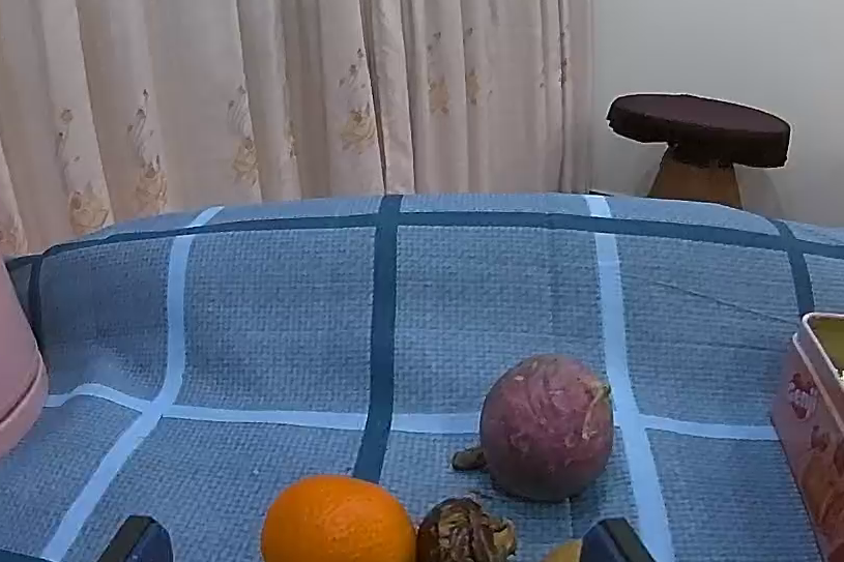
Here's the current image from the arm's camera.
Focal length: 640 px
**To drag the blue checked cloth @ 224,355 away from the centre of the photo, which way should it be pulled, right or left?**
Left

**If the goal is to get the blue checked cloth @ 224,355 nearer the photo's vertical midline, should I tap its left or right side?**
Left

